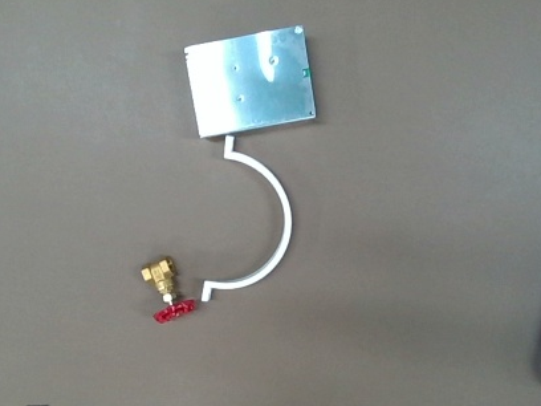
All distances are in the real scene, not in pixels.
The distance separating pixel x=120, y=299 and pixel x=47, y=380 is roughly 15.2 cm.
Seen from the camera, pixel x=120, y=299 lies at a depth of 63.1 cm.
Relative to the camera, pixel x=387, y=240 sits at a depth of 62.7 cm.
